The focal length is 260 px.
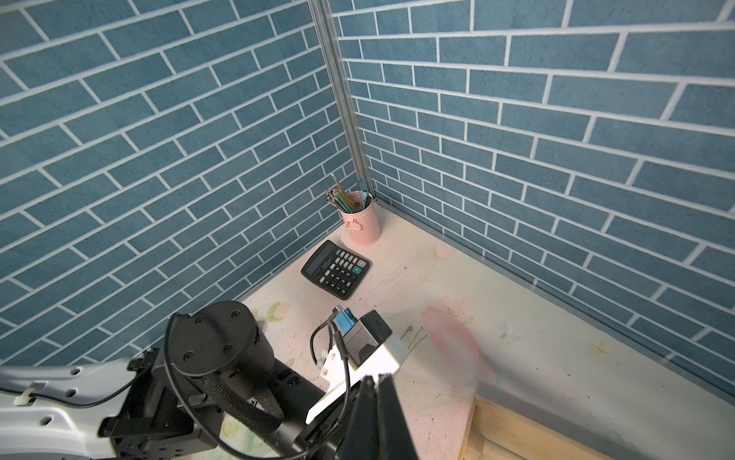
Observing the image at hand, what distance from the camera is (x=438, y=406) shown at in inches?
17.64

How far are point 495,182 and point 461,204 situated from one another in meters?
0.113

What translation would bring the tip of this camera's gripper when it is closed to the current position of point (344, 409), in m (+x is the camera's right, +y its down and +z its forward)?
(-0.022, 0.078, 0.112)

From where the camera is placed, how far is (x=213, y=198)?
60.7cm

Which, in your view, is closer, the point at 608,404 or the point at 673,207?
the point at 673,207

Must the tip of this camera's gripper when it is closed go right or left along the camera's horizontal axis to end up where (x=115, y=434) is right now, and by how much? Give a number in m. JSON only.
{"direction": "left", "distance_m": 0.192}

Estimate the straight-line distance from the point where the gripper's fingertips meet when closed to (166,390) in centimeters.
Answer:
21.7

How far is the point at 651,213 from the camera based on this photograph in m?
0.341

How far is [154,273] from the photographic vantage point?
59.1cm

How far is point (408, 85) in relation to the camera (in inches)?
20.80

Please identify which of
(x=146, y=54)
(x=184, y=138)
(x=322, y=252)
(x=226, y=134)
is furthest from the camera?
(x=322, y=252)

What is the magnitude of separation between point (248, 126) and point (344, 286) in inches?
16.36

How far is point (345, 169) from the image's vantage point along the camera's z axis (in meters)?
0.823

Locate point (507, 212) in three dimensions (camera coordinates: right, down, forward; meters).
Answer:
(0.275, -0.047, 0.519)

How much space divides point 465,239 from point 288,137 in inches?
20.29

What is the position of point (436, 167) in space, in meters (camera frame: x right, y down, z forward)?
(0.153, -0.152, 0.597)

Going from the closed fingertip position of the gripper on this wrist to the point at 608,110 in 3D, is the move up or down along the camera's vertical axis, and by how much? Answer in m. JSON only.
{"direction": "up", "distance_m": 0.197}

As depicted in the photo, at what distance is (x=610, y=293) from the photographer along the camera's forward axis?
44.8cm

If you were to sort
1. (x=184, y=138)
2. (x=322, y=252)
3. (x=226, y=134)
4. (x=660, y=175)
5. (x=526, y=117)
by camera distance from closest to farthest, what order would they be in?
(x=660, y=175), (x=526, y=117), (x=184, y=138), (x=226, y=134), (x=322, y=252)

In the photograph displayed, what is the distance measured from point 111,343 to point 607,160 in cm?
100.4

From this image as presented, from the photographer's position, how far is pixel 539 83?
35.5cm

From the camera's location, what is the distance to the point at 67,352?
0.544m

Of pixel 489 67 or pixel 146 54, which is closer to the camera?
pixel 489 67

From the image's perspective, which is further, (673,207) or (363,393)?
(673,207)

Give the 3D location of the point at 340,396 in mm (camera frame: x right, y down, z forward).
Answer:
(-24, 120, 210)

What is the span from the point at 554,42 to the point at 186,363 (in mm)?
500

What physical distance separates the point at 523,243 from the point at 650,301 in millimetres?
195
